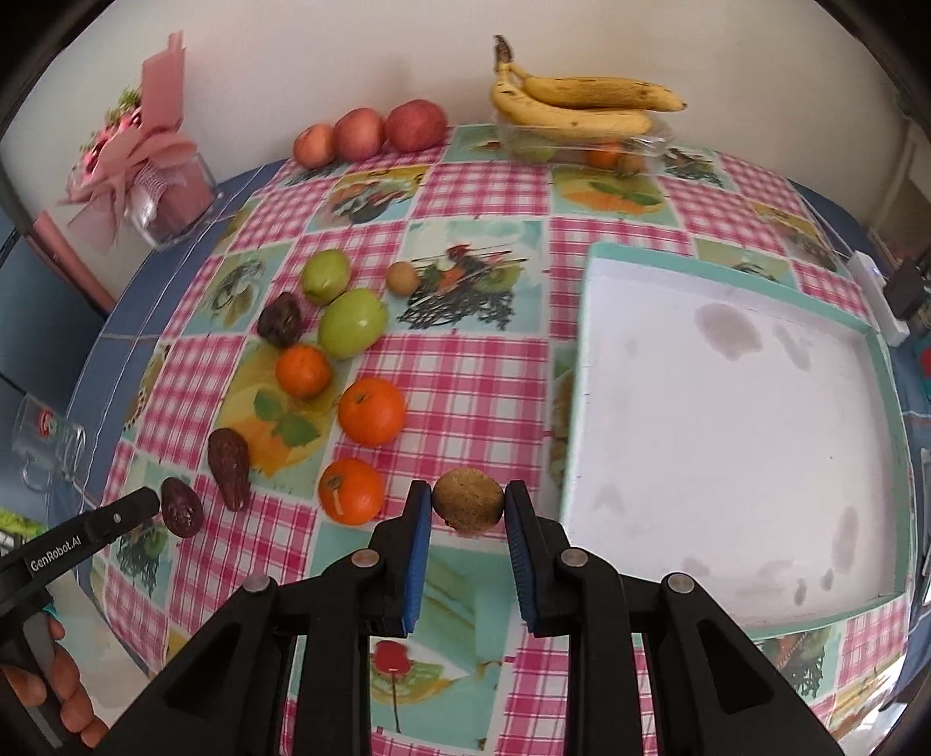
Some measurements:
<question>For the kiwi, is its width over 6 cm?</question>
<answer>No.</answer>
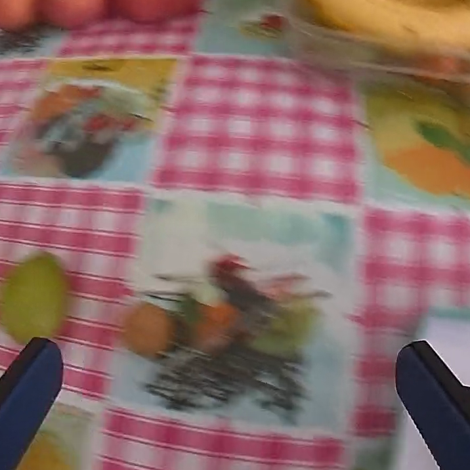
<question>For the small brown fruit at pixel x=147, y=329, is its width over 1.6 cm?</question>
<answer>Yes.</answer>
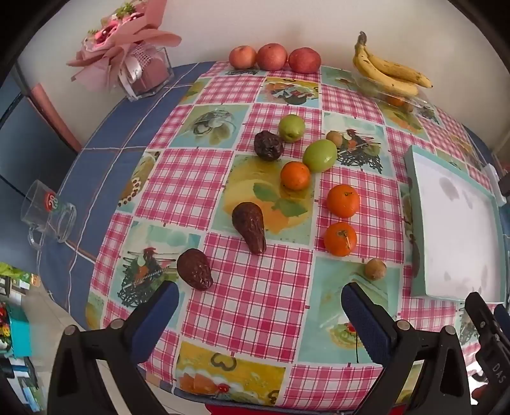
<question>For the dark fruit at pixel x=194, y=270, is its width over 2 cm?</question>
<answer>Yes.</answer>
